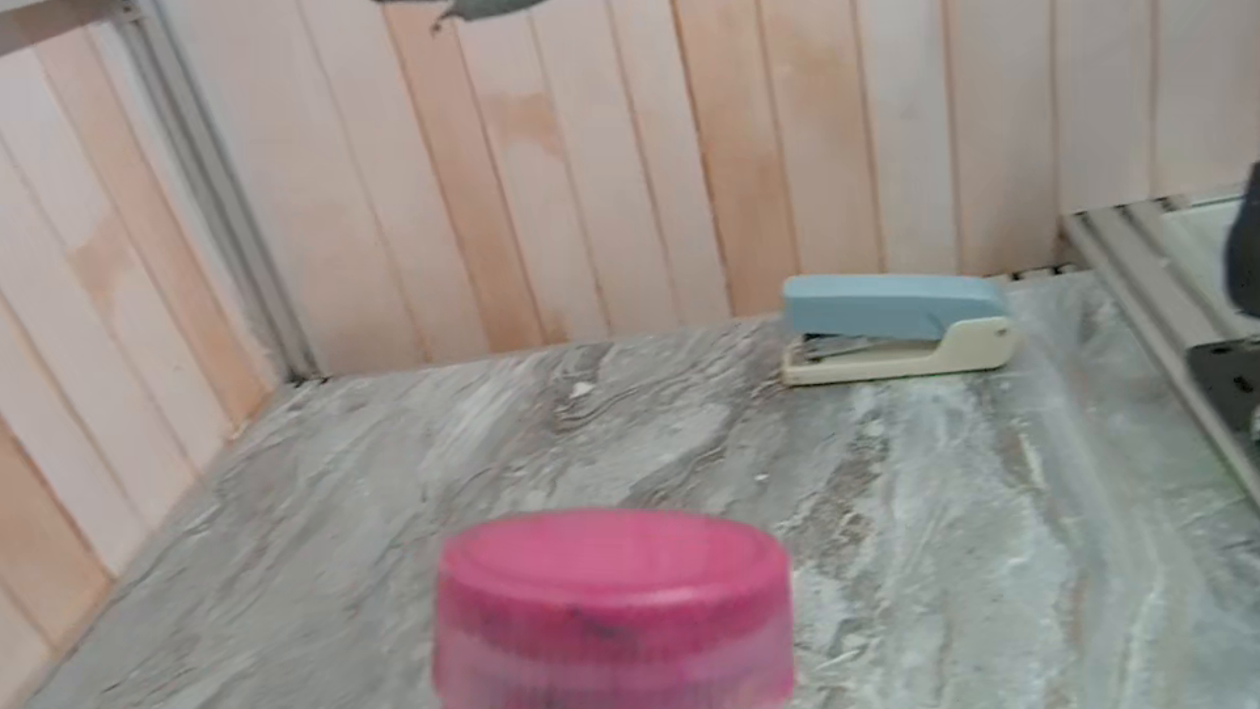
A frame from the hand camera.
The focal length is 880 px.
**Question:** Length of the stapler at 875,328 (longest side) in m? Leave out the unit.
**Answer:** 0.136

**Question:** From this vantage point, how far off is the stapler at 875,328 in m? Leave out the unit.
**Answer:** 0.564

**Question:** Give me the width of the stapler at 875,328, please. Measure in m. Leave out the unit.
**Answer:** 0.064

